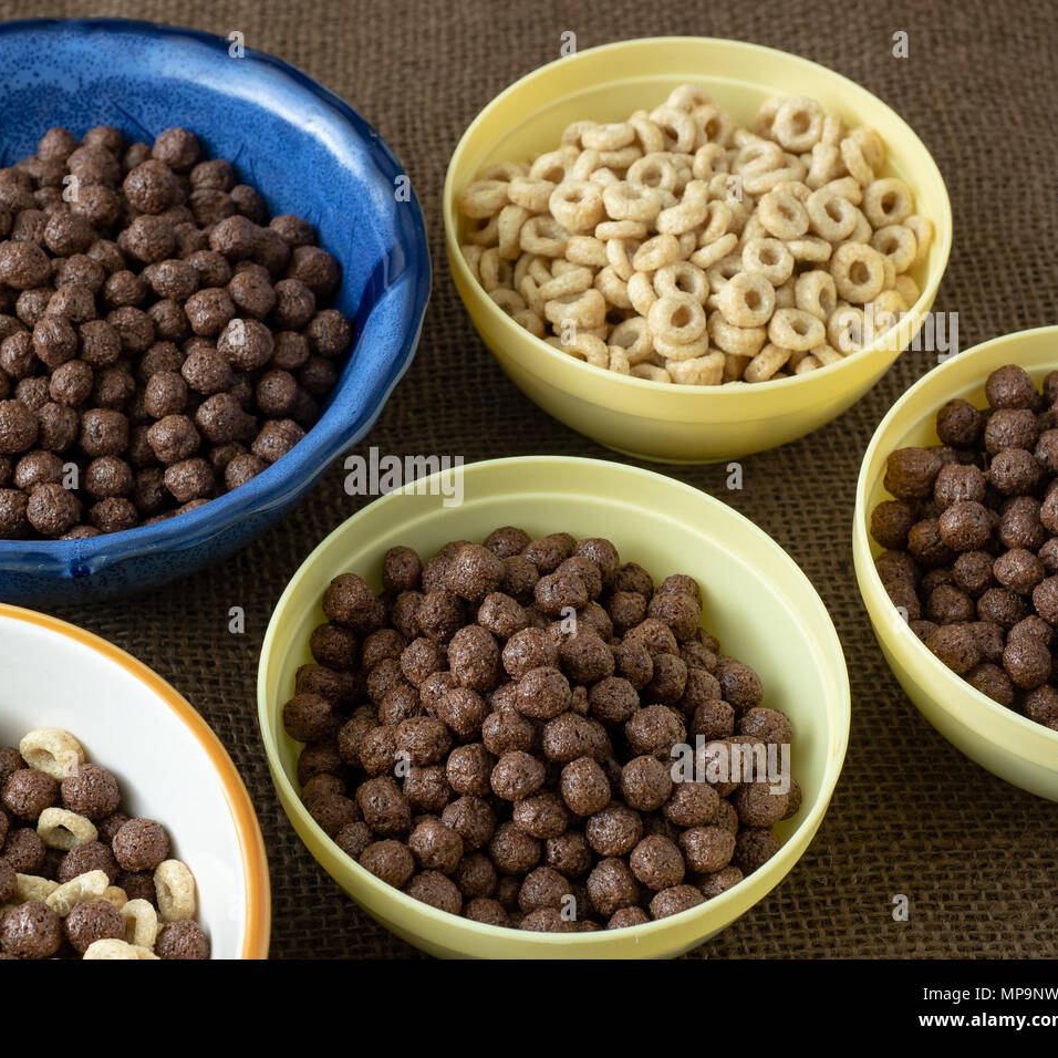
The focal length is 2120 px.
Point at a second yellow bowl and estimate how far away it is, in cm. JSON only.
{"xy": [652, 401], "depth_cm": 51.9}
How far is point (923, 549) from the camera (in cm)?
50.7
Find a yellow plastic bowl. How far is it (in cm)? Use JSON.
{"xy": [647, 539], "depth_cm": 51.3}
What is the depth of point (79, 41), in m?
0.555
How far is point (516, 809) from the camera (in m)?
0.460
